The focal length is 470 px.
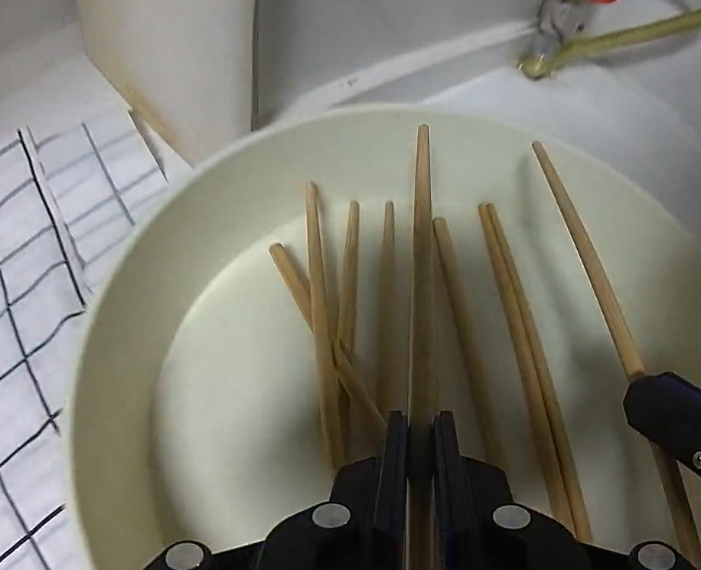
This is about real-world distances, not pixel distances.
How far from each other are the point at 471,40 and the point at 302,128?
22.5cm

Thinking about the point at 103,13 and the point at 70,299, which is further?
the point at 103,13

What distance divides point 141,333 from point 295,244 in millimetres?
89

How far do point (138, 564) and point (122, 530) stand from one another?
0.50 inches

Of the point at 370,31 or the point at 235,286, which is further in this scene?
the point at 370,31

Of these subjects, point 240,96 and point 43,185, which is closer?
point 240,96

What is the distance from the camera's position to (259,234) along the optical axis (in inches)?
8.75

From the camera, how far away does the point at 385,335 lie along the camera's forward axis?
0.685 feet

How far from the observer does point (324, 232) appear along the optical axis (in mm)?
233

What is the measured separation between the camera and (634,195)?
0.208 meters

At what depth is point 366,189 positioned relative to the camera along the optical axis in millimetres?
240

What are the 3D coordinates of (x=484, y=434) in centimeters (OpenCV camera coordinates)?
(5.6, 6.4, 18.8)

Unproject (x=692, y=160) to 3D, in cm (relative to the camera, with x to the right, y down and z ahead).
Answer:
(30.5, -11.9, 33.3)

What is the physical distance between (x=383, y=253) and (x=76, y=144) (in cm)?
22.4

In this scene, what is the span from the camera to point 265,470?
0.174 m

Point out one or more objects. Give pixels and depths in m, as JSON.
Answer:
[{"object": "bowl", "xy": [129, 286], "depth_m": 0.160}]

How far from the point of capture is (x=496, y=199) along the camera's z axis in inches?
9.86

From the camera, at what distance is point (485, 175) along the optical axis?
9.47 inches
